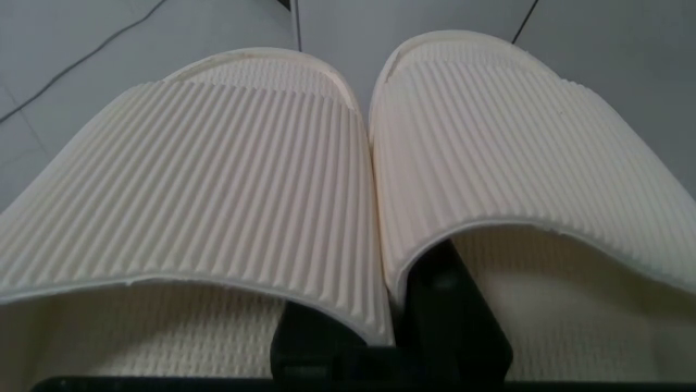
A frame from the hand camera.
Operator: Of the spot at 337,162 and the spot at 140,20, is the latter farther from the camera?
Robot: Yes.
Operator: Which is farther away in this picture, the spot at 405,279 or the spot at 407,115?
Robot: The spot at 407,115.
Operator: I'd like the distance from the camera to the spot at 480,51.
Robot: 15.4 cm.
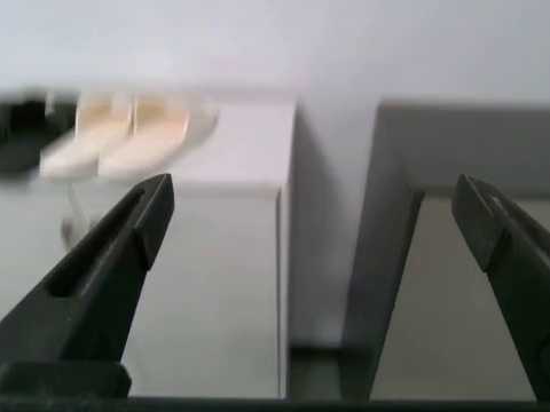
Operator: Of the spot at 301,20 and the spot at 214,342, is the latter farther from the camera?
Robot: Yes.
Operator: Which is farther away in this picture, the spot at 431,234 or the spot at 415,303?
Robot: The spot at 415,303.
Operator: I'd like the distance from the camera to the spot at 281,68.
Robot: 68.8 cm.
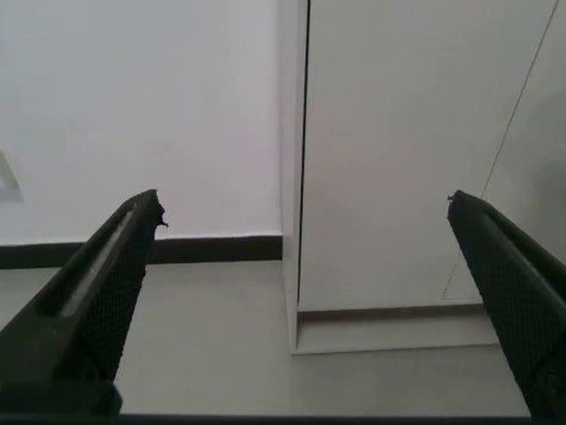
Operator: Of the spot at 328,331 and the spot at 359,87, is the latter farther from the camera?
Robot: No.
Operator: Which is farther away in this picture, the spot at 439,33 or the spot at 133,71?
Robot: The spot at 133,71.
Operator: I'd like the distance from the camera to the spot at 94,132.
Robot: 75.0 cm.
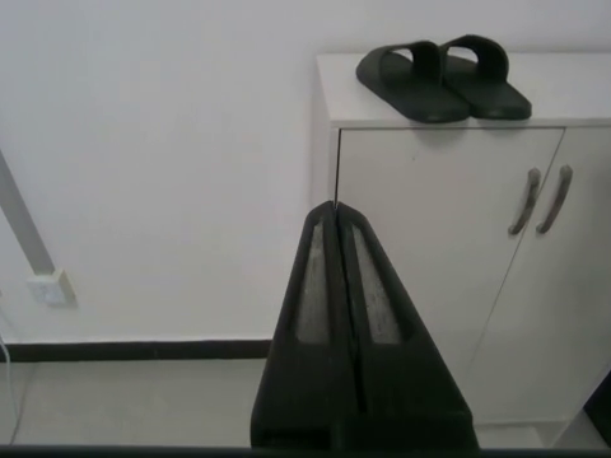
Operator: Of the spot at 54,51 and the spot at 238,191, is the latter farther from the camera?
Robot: Yes.
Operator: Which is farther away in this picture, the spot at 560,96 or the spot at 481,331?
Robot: The spot at 481,331.
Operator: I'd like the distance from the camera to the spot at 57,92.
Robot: 71.0 cm.
